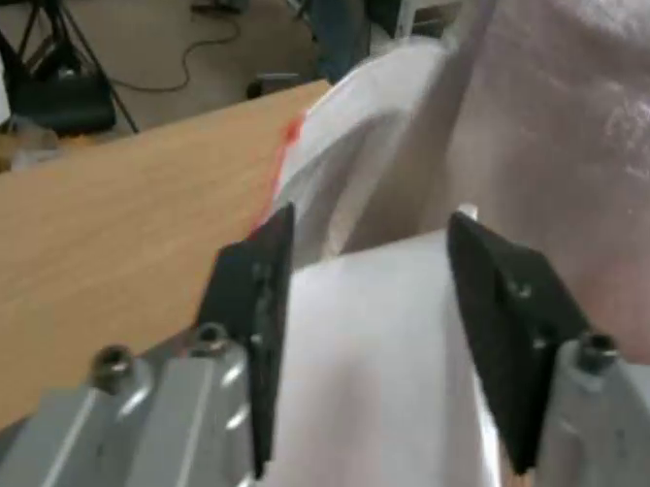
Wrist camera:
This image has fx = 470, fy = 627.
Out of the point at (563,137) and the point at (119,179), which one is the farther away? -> the point at (119,179)
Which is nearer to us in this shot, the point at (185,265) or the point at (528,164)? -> the point at (528,164)
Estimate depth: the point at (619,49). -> approximately 25.0 cm
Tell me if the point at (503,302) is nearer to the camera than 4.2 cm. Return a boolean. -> false
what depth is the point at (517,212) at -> approximately 31.0 cm
